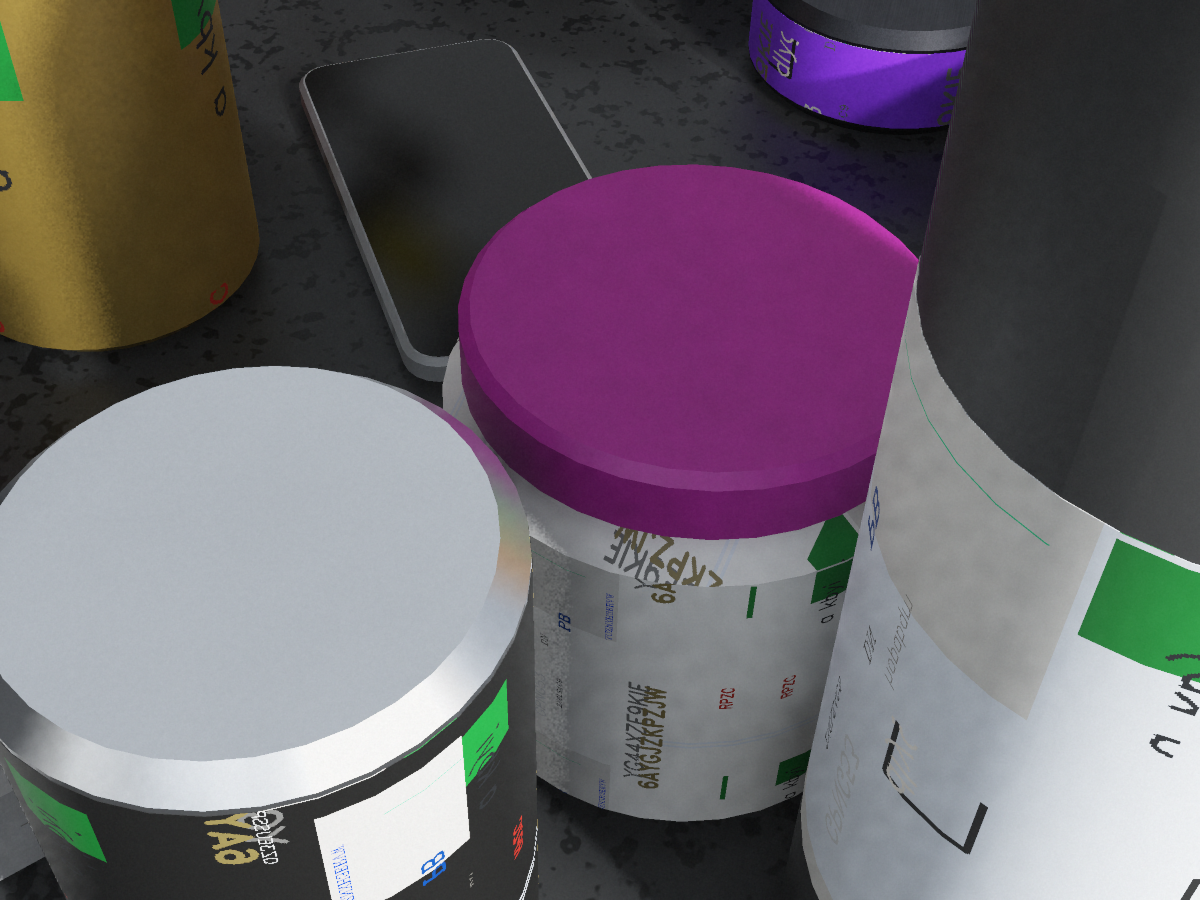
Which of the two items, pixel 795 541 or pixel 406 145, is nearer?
pixel 795 541

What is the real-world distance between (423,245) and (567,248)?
0.147m

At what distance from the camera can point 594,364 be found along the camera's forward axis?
0.238 m

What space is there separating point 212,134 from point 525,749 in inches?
7.98

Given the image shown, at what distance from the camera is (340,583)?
18.8 cm

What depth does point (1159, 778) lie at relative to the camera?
163 mm

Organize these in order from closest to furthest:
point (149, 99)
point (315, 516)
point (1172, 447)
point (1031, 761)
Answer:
point (1172, 447)
point (1031, 761)
point (315, 516)
point (149, 99)

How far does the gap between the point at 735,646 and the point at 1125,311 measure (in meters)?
0.125

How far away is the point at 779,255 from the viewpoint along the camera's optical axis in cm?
25.9

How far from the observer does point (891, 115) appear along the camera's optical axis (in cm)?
44.4

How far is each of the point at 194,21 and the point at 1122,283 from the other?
262mm

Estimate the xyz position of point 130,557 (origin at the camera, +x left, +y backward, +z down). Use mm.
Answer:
(60, -191, 14)

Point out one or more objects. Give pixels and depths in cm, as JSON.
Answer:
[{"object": "phone", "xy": [434, 173], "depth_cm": 42.1}]

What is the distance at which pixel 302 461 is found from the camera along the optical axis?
20.3 centimetres

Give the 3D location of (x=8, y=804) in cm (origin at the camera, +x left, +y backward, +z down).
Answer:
(10.5, -26.6, 6.3)

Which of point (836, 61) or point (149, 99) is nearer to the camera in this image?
point (149, 99)

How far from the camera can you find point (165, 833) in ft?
0.571

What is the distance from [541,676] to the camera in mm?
265
